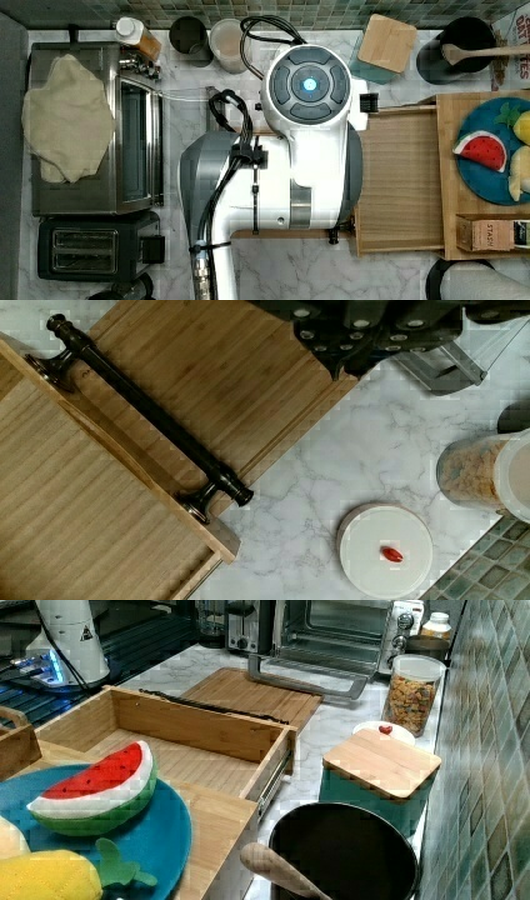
From the viewpoint of this shot, is the handle at (x=144, y=413) under 65 cm away? Write 1 for yes and 0 for no. 1
How far apart, point to point, are point (x=473, y=512) and the handle at (x=144, y=413) in centimeters? Leave out the unit. 44.7
Let me know the depth of point (x=405, y=586). [centimeters] Leave out the unit. 46.2
Camera-wise, point (x=473, y=512) or point (x=16, y=344), which is closer? point (x=16, y=344)
what is distance of point (x=231, y=379) to the camera
[centimeters] Leave out the unit. 50.8
what is distance of point (x=34, y=459) to the camera
[centimeters] Leave out the unit. 49.0
